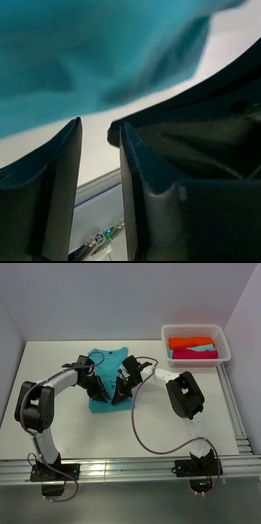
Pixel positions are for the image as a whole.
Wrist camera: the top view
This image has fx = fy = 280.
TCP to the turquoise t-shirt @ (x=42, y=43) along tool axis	2 cm.
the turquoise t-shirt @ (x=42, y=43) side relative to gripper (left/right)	Left.
